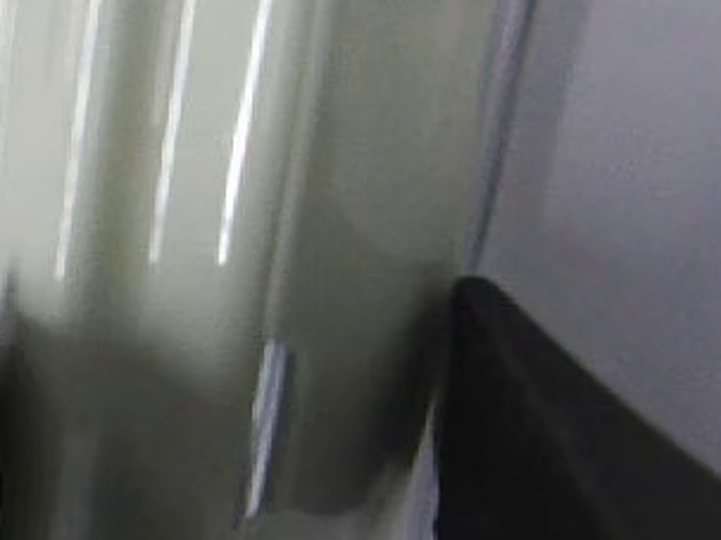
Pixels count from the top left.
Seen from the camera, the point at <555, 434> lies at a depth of 92 millimeters.
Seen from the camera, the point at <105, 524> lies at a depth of 98 millimeters.
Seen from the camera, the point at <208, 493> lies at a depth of 93 millimeters.
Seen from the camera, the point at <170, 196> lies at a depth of 88 millimeters.
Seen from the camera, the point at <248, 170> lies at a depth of 84 millimeters.
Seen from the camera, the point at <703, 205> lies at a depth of 122 millimeters.
